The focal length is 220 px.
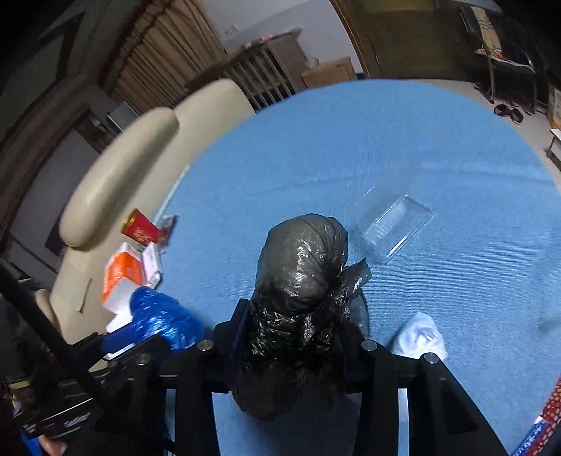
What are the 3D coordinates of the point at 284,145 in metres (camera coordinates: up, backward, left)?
(0.193, -0.378, -0.002)

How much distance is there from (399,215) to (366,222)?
3.6 cm

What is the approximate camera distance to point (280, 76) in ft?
4.888

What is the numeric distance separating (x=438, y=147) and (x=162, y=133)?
0.714 m

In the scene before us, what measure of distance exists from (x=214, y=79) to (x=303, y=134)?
206.3 centimetres

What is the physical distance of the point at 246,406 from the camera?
0.089 meters

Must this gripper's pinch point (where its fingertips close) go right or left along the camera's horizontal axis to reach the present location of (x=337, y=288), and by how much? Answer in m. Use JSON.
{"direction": "right", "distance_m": 0.025}

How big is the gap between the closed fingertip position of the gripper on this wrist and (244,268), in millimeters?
140

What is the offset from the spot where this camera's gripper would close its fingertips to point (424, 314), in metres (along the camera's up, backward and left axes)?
(-0.016, -0.008, -0.109)

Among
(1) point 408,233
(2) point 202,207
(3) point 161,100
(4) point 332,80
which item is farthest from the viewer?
(3) point 161,100

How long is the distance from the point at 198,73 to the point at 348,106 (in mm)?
3013

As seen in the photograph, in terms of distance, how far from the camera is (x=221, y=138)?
2.009 ft

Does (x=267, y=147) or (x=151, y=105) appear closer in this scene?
(x=267, y=147)

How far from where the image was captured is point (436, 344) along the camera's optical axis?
4.48 inches

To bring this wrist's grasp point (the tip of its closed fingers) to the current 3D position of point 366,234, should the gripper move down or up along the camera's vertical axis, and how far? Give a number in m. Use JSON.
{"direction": "up", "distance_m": 0.049}

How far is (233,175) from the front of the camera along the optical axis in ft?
1.342

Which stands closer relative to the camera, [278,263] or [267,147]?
[278,263]

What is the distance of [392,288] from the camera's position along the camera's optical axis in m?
0.166

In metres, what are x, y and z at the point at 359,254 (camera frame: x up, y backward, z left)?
(-0.007, -0.198, -0.073)

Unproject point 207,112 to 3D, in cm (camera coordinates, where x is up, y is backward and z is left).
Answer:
(50.4, -65.7, 28.9)

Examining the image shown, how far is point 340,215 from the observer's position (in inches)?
9.19

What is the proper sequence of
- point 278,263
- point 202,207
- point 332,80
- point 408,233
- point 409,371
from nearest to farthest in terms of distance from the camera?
point 409,371 → point 278,263 → point 408,233 → point 202,207 → point 332,80

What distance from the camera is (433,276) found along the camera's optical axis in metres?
0.152

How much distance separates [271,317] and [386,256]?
0.442 ft

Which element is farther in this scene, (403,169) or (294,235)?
(403,169)

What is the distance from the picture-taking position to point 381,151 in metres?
0.256

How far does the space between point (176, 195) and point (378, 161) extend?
19.78 inches
